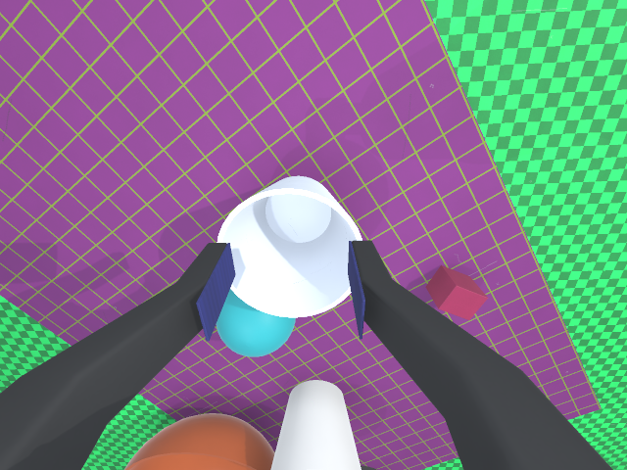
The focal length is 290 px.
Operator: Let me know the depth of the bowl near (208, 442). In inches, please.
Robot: It's roughly 11.2 inches from the lens.
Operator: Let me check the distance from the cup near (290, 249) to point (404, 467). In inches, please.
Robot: My estimate is 14.9 inches.
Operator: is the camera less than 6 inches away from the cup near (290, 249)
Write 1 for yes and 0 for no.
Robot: 0
